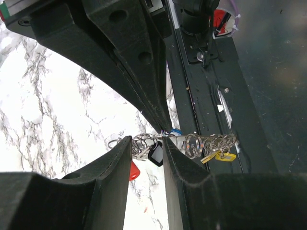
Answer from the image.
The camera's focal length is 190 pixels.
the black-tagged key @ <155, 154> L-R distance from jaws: 7 mm right
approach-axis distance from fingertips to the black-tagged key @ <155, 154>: 11 mm
